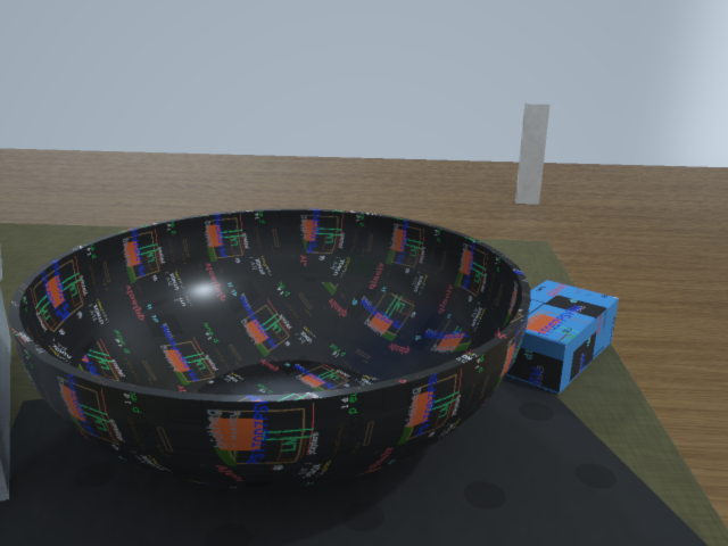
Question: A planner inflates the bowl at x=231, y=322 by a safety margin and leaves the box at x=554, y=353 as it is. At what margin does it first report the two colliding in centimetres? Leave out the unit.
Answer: 2.0

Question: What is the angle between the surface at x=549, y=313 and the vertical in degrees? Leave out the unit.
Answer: 90

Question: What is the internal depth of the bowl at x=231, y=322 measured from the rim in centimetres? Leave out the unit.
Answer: 7.5

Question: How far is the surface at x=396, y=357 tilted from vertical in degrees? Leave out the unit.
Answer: 59

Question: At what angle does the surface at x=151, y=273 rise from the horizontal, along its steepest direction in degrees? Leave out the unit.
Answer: 67

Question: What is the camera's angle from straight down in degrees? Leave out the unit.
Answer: 69

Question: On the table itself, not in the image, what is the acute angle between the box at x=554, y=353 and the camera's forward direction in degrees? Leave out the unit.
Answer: 38

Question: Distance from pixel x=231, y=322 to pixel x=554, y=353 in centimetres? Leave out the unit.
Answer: 18.8

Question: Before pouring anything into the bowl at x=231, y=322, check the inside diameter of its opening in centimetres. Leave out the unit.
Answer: 22.4

